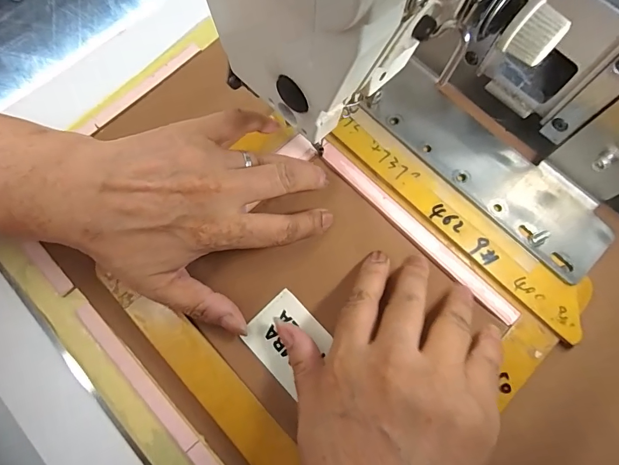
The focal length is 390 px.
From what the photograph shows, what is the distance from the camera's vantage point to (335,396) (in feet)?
0.61

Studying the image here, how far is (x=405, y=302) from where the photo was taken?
21.0 centimetres

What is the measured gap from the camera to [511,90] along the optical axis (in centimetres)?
26.1

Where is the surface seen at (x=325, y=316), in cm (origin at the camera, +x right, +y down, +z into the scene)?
(1.0, 5.3, 24.5)

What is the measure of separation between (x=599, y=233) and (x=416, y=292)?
0.438 feet

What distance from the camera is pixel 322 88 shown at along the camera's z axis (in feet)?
0.48

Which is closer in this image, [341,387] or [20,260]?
[341,387]

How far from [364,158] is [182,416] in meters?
0.20

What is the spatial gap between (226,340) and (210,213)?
3.21 inches

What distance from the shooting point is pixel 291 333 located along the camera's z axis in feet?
0.73

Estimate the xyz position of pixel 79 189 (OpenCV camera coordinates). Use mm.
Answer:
(-120, -22, 200)

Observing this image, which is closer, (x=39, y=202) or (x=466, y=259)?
(x=39, y=202)

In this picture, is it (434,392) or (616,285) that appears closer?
(434,392)

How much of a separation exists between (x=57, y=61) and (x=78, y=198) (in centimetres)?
18.0

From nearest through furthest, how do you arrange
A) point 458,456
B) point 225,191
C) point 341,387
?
1. point 458,456
2. point 341,387
3. point 225,191

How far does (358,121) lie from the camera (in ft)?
0.91

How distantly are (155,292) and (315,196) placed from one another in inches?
4.74

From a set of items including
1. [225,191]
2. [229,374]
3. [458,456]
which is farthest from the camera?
[229,374]

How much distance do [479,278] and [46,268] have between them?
27.8 cm

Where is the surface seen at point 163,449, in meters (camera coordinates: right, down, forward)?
(-0.084, 0.124, 0.220)

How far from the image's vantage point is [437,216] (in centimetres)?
25.7

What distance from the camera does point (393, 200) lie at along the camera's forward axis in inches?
10.47

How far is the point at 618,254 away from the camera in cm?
25.9
